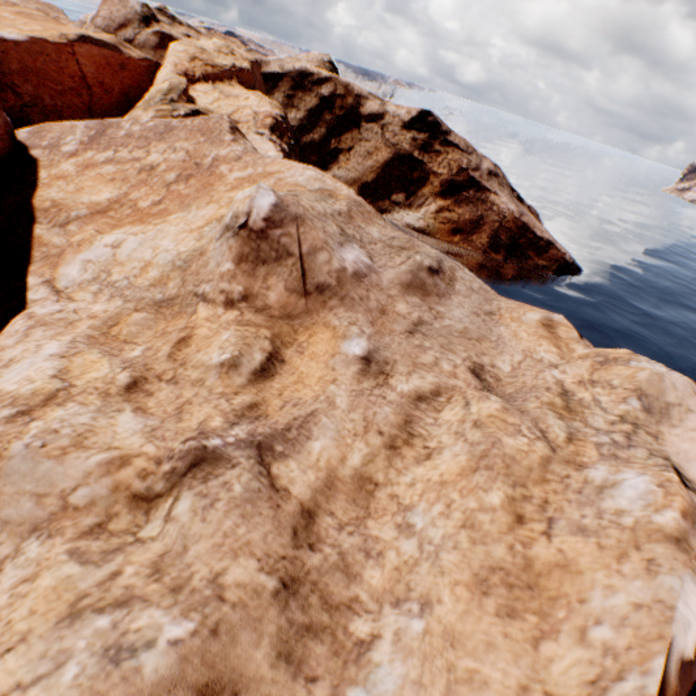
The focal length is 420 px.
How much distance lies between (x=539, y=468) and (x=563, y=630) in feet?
9.66

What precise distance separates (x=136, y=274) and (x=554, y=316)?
13.4 metres

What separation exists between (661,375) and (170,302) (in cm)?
1348

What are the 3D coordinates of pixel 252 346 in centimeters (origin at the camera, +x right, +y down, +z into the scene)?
(-241, -3, 1075)

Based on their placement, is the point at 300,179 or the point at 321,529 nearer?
the point at 321,529

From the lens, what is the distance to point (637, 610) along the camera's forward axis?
6244mm

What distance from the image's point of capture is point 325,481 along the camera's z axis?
28.7 feet

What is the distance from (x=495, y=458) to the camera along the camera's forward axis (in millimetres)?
8495

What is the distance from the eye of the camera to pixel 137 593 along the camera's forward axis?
6276 millimetres

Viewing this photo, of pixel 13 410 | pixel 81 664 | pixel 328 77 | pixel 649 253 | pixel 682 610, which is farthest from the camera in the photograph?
pixel 649 253

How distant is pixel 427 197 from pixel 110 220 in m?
31.3

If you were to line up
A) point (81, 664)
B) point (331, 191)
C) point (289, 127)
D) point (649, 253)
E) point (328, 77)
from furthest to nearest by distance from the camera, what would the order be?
point (649, 253) > point (328, 77) > point (289, 127) > point (331, 191) > point (81, 664)

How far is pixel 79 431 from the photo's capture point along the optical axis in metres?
8.72

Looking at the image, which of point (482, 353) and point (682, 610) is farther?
point (482, 353)

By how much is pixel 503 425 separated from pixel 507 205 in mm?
36283

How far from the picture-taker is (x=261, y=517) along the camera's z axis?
758 centimetres

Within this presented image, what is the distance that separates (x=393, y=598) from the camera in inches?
273

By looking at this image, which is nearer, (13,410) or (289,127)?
(13,410)

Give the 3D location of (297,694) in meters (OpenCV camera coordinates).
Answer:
(-0.70, 4.83, 5.73)

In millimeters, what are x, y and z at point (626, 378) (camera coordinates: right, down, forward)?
(7190, 778, 10490)

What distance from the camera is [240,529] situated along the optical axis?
723 centimetres

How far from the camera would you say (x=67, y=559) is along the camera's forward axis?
6.83 metres

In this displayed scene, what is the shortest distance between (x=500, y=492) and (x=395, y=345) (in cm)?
477
